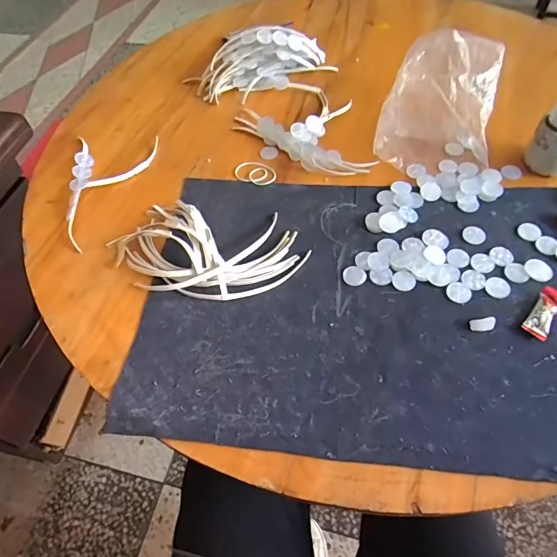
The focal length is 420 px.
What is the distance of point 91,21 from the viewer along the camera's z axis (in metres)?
2.35

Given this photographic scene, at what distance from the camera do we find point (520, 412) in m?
0.39

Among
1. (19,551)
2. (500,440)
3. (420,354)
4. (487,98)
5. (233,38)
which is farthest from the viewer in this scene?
(19,551)

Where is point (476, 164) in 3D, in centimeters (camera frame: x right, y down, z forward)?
(26.0, -14.9, 55.0)

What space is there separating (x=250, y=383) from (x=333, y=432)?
0.09 meters

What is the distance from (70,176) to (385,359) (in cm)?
48.5

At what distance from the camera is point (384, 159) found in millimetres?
569

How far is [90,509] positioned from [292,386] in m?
0.86

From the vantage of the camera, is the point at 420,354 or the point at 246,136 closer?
the point at 420,354

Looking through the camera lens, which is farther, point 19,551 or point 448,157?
point 19,551

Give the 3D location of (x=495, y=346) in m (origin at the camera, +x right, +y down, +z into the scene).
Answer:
(0.219, 0.069, 0.423)

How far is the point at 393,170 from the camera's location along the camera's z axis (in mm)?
566

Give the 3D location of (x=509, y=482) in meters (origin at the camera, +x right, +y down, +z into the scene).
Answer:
(0.196, 0.173, 0.357)

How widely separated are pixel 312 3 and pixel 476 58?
0.40 metres

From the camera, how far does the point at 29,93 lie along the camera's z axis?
6.527 feet

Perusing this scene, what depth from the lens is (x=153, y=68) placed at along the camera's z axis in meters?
0.75

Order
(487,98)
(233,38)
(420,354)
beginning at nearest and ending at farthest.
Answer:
(420,354)
(487,98)
(233,38)

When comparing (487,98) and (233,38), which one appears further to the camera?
(233,38)

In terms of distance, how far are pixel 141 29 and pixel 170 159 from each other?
6.556ft

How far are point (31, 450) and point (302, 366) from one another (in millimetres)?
723

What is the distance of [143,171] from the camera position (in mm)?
598

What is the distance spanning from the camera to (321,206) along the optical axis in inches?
21.44

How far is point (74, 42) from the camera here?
7.428ft
